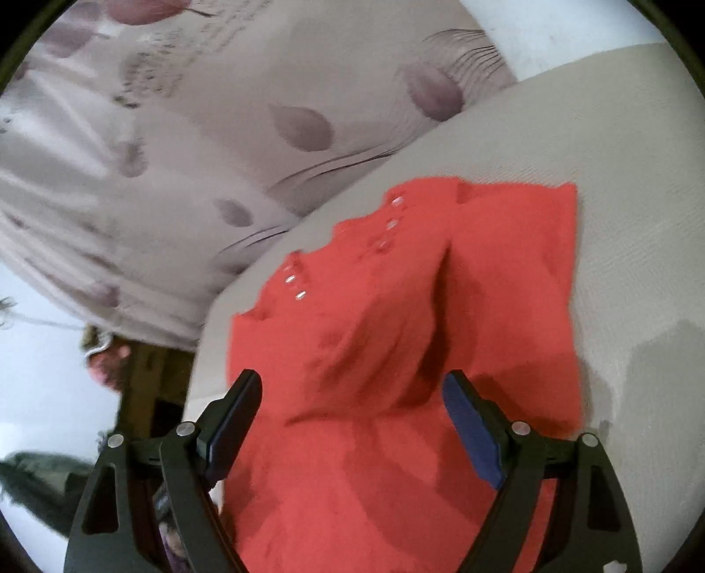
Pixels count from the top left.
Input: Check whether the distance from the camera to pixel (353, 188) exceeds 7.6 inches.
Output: Yes.
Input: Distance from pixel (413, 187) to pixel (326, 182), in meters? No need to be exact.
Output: 0.15 meters.
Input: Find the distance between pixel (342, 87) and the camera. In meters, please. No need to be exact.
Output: 0.21 meters.
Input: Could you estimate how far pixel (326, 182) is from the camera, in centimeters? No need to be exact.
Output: 34 centimeters.
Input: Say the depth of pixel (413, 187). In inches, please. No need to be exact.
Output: 9 inches.
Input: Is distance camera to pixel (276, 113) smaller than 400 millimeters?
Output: Yes.
